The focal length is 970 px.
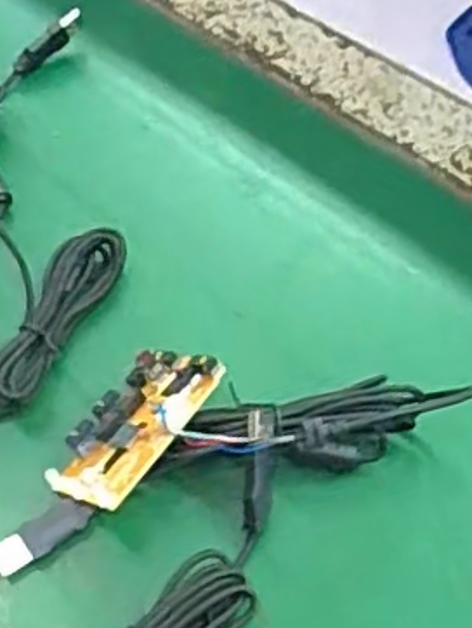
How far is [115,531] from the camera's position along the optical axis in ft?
1.265

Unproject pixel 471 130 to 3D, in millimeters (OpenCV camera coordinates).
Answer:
(122, -95, 516)

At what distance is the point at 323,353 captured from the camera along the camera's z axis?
1.432ft

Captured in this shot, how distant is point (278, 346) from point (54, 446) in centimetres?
11.0

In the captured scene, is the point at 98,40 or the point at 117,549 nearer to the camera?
the point at 117,549

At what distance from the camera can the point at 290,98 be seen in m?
0.541

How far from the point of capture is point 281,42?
1.857 ft

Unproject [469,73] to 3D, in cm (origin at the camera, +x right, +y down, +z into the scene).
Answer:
(12.8, -13.1, 54.6)

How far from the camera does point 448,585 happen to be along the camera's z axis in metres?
0.370

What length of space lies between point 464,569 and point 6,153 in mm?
318

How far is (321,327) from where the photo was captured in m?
0.446

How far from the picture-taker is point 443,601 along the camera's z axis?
366 millimetres

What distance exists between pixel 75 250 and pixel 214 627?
7.76 inches

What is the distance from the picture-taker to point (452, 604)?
0.365 meters

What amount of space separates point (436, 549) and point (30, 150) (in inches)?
11.81

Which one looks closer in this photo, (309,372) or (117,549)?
(117,549)

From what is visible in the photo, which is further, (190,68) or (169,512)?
(190,68)

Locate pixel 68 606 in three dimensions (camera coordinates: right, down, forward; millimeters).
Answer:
(-66, 114, 373)

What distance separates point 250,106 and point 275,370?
17.2cm

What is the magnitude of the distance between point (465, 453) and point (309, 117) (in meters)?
0.217

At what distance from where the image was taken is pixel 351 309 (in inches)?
17.81

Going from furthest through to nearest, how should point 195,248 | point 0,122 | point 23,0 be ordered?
1. point 23,0
2. point 0,122
3. point 195,248

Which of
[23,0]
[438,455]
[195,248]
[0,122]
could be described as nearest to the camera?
[438,455]
